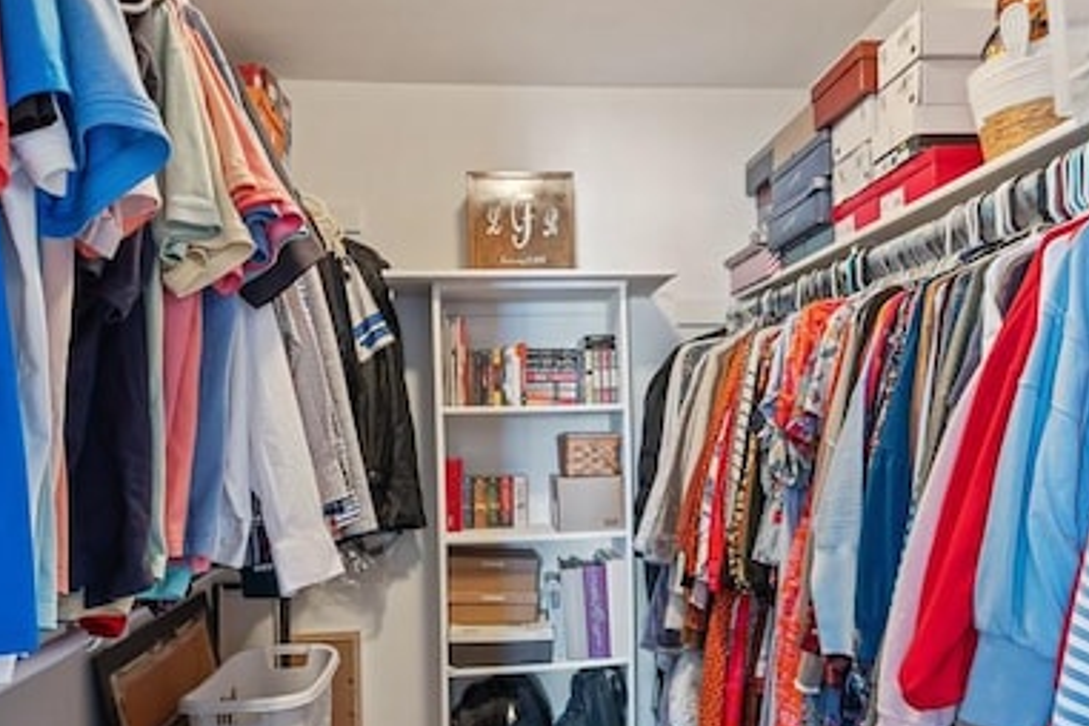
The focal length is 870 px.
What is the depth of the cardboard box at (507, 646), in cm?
268.2
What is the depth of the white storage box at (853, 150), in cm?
203.0
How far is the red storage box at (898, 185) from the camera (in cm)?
177.2
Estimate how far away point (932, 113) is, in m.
1.752
